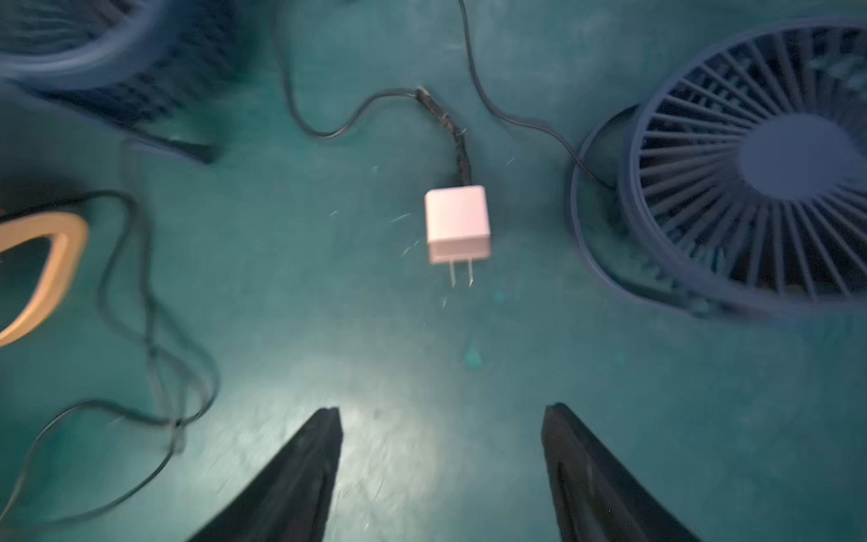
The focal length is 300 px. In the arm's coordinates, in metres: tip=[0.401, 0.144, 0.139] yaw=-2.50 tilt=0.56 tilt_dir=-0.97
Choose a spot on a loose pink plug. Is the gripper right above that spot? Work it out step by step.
Loose pink plug: at (457, 225)
Going straight down, the gripper lands at: (436, 349)
Gap right in the image: about 0.013 m
Gap up in the image: about 0.081 m
Image right, in the arm's axes = (cos(yaw), sin(yaw)) = (cos(-2.50), sin(-2.50)) = (-0.801, -0.598)
Image up, in the arm's axes = (-sin(yaw), cos(yaw)) = (0.598, -0.801)
Move = gap right * image right + gap up * image up = 0.013 * (-0.801, -0.598) + 0.081 * (0.598, -0.801) = (0.038, -0.073) m
Goal = tip + move = (0.401, 0.144) + (0.038, -0.073) = (0.439, 0.071) m
Length of the move = sqrt(0.038^2 + (-0.073)^2) = 0.082 m
Lined up (within 0.02 m)? 0.082 >= 0.02, so no
